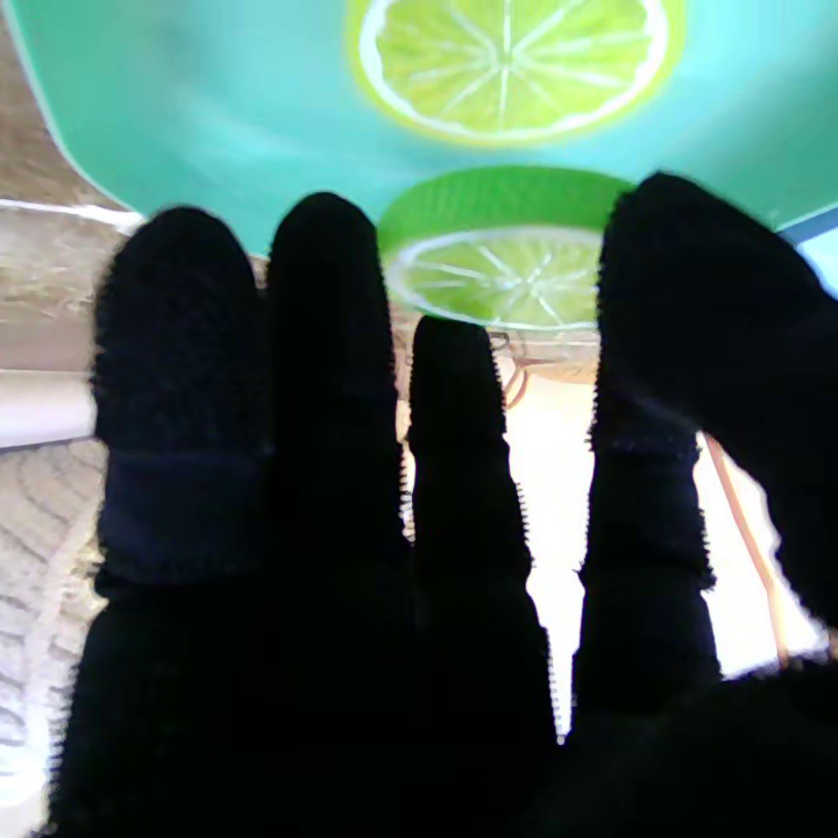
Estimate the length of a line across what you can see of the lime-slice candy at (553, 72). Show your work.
Actual size ≈ 5.3 cm
Endpoints: (360, 72), (668, 72)
Size in pixels = 668 - 360 = 308 px
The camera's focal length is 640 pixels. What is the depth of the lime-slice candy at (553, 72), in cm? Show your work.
Depth = focal length × actual size / size in pixels = 640 × 5.3 / 308 = 11.0 cm
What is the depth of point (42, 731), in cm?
26.7
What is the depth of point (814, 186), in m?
0.123
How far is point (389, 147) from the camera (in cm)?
13.1
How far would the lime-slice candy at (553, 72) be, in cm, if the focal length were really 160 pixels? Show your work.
Depth = focal length × actual size / size in pixels = 160 × 5.3 / 308 = 2.8 cm
